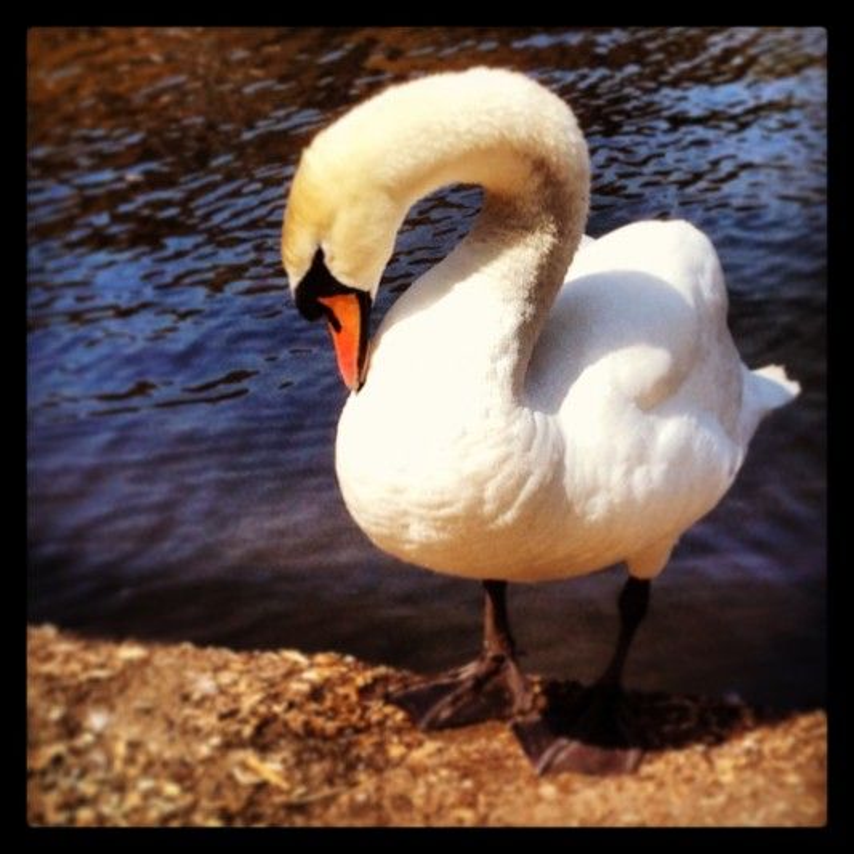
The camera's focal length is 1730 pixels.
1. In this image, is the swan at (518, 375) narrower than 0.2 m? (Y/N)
N
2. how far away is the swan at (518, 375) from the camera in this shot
approximately 1.95 m
